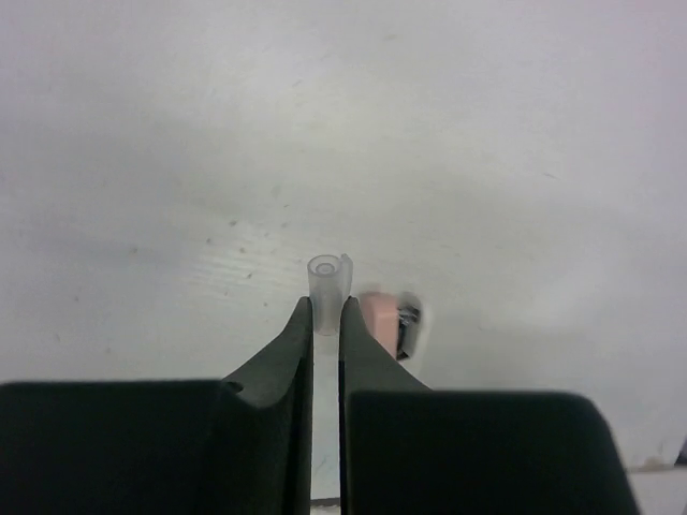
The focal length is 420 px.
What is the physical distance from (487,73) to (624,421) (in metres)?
0.45

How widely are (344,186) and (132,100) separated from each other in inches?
5.08

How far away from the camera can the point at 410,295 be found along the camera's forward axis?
0.32m

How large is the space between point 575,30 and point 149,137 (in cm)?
34.5

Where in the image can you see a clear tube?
[327,281]

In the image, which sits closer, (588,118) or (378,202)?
(378,202)

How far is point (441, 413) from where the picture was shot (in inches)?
1.44

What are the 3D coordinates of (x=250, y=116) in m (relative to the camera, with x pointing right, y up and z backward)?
(-0.057, 0.083, -0.241)

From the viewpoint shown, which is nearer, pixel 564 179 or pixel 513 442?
pixel 513 442

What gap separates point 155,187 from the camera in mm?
225

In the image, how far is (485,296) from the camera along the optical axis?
1.162 ft

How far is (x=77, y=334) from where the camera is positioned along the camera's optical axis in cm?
22.1

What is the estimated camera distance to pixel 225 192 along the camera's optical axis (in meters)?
0.24

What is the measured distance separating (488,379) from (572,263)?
0.457ft

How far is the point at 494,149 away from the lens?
329mm

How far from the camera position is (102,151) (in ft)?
0.69

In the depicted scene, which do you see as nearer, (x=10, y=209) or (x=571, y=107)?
(x=10, y=209)

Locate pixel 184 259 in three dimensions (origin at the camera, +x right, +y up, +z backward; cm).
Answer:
(-9.5, 0.1, -23.8)
